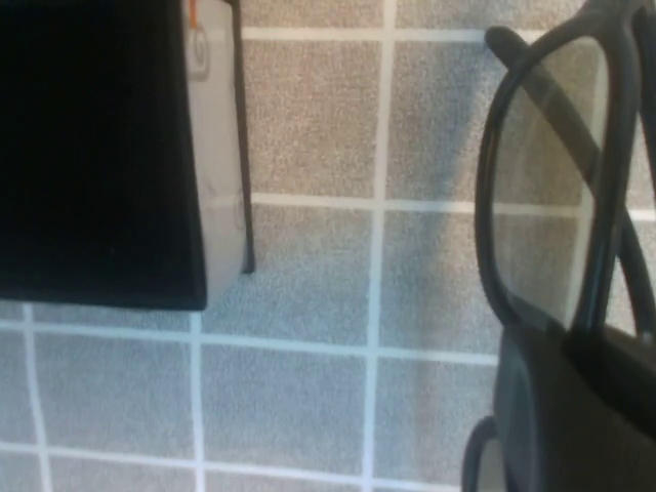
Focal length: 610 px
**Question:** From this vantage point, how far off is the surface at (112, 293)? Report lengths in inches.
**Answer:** ~5.3 inches

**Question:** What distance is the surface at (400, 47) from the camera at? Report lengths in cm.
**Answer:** ~14.5 centimetres

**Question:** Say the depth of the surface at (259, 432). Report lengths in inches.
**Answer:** ~6.8 inches

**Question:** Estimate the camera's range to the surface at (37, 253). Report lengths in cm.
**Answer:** ~13.7 centimetres

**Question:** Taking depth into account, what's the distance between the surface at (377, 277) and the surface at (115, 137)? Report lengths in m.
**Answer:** ~0.071 metres

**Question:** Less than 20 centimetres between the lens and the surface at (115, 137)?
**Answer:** yes

